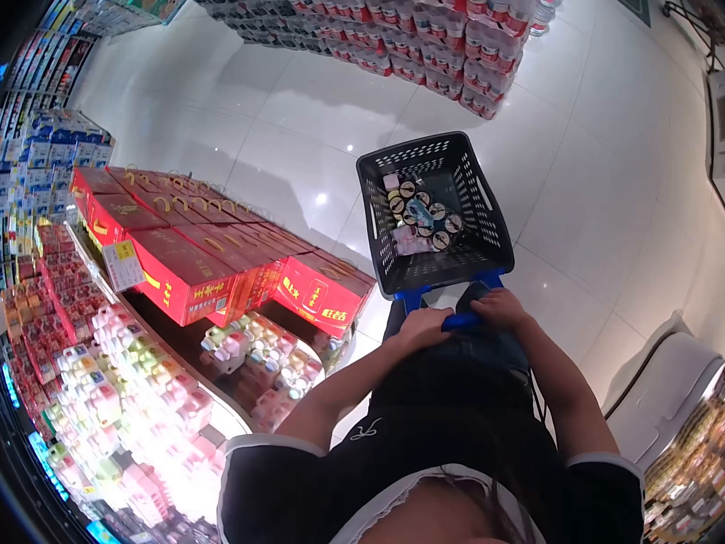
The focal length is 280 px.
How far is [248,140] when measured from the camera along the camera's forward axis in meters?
1.410

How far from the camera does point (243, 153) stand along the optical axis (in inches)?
58.98

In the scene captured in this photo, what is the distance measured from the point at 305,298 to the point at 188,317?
541 mm

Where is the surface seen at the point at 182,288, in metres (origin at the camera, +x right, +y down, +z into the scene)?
(-0.428, 0.039, 0.560)

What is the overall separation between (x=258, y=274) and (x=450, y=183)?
2.862ft

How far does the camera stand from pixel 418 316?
528mm

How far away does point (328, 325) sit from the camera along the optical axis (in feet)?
3.588

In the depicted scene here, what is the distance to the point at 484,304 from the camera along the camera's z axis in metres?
0.491

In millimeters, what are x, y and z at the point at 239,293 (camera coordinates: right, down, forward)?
(-382, 65, 806)

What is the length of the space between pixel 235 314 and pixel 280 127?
1.105 meters

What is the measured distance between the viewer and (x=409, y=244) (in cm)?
103.1

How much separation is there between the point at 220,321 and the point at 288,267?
375 mm

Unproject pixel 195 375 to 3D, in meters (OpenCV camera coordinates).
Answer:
(-0.460, 0.282, 0.626)

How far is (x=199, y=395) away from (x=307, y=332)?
2.709 feet

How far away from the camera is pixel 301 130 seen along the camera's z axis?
1446mm

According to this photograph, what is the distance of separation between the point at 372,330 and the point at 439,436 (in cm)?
107.0

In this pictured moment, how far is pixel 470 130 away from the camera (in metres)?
1.132

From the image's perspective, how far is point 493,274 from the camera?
658 millimetres
